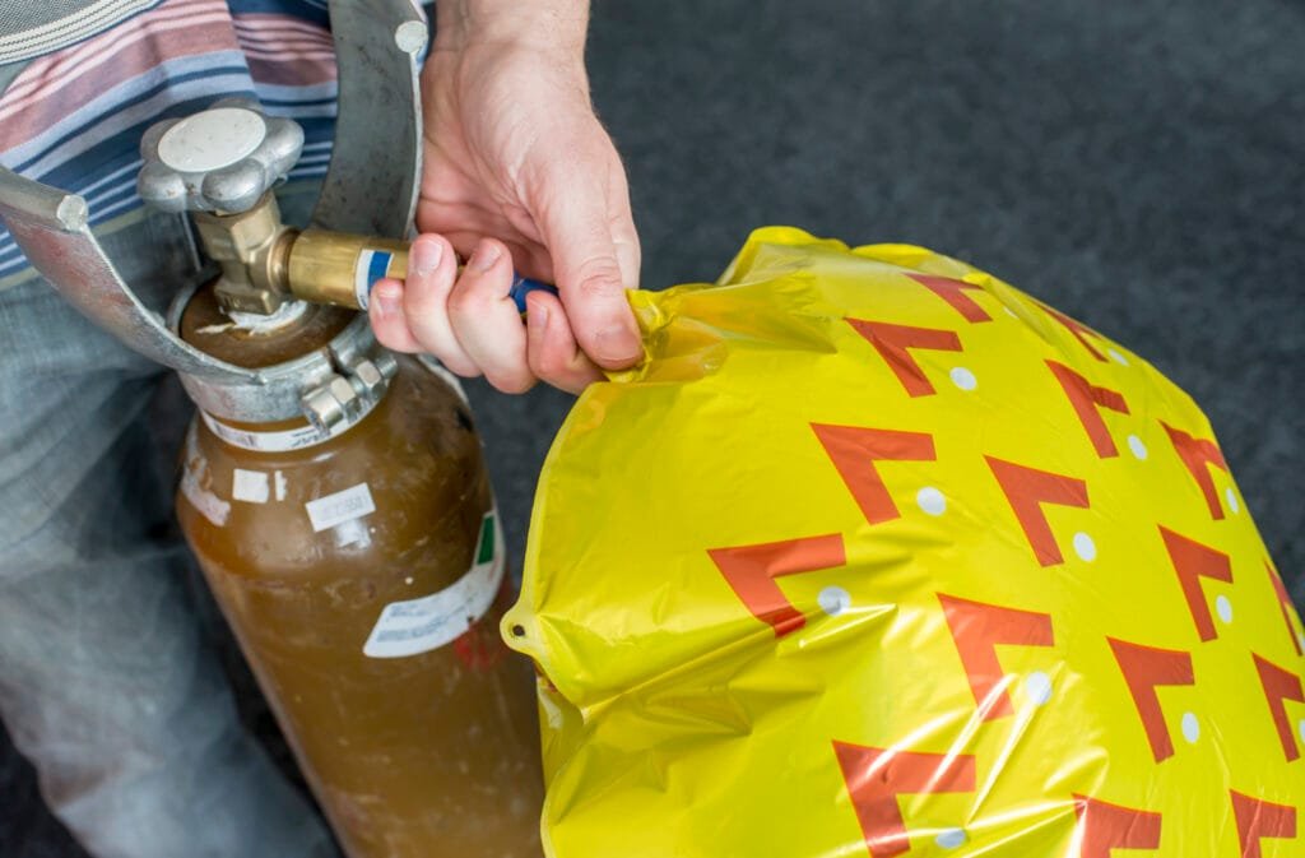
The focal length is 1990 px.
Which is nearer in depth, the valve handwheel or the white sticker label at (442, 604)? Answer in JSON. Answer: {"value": "valve handwheel"}
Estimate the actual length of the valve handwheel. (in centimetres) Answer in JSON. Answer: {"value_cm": 5.9}
